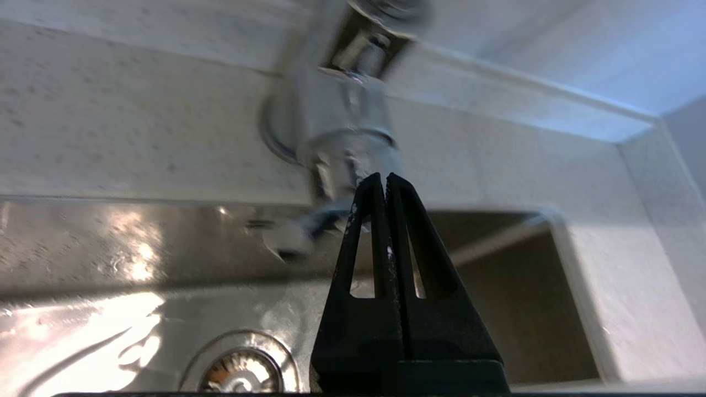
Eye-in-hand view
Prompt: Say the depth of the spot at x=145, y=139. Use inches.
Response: 9.5 in

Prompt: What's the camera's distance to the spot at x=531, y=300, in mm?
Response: 352 mm

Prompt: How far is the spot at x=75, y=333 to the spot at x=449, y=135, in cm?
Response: 39.1 cm

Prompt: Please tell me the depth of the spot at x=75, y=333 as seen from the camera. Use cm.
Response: 32.7 cm

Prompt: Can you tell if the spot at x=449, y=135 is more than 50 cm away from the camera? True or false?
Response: false

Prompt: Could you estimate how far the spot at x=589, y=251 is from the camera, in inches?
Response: 14.5 in

